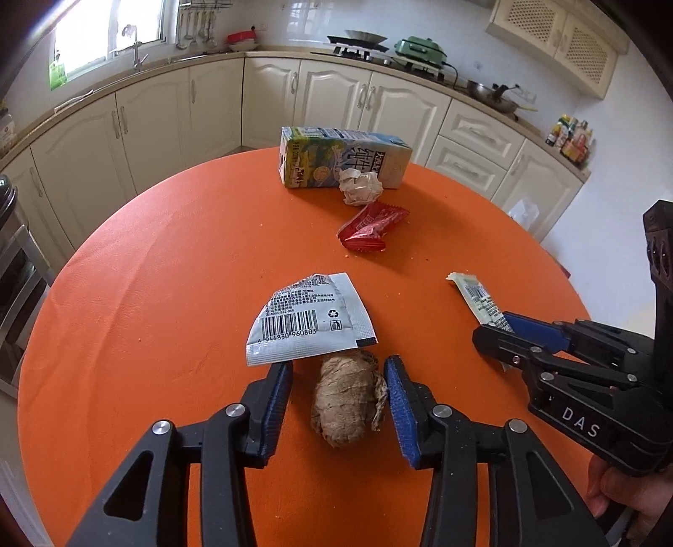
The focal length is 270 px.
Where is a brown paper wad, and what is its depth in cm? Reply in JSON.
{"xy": [343, 400], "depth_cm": 11.5}
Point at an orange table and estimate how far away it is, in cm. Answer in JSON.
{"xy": [126, 295], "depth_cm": 15.7}
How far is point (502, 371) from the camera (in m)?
0.177
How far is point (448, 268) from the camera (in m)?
0.233
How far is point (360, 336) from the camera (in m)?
0.133
